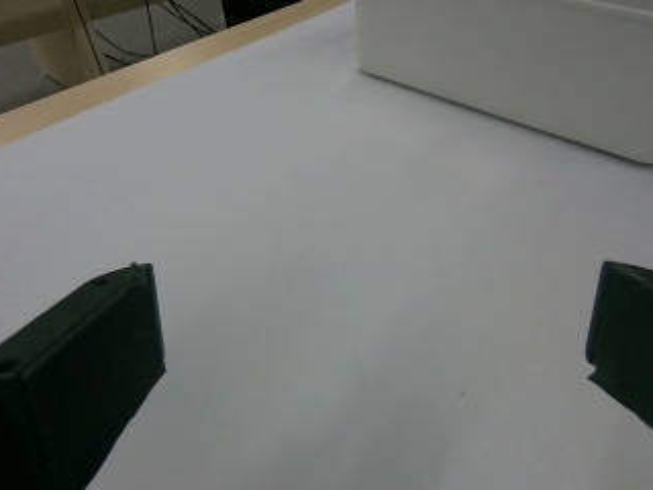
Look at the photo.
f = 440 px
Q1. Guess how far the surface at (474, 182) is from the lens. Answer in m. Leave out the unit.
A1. 0.300

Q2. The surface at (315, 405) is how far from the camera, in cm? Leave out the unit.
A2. 19.0

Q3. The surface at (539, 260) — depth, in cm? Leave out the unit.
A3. 24.9

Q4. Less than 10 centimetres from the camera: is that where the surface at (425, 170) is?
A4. no

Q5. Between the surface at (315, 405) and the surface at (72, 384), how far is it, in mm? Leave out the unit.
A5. 139

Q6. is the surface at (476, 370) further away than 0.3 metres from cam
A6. no

